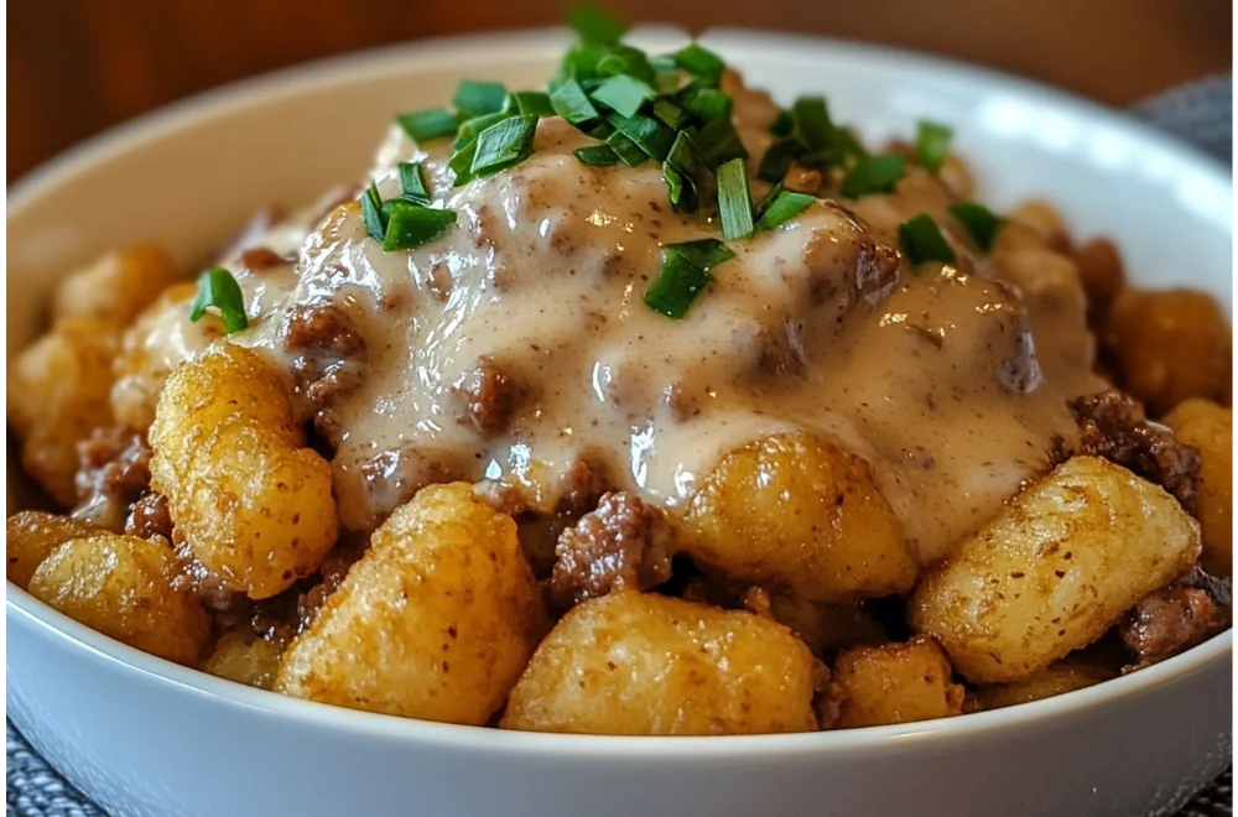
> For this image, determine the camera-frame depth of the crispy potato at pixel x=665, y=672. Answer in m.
0.218 metres.
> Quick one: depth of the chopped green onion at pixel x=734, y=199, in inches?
10.1 inches.
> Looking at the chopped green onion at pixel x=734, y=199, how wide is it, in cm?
0.4 centimetres.
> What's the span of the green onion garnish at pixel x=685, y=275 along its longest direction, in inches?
0.5 inches.
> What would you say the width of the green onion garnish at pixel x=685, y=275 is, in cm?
0.7 centimetres.
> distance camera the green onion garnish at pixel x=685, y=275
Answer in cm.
24.5 centimetres.
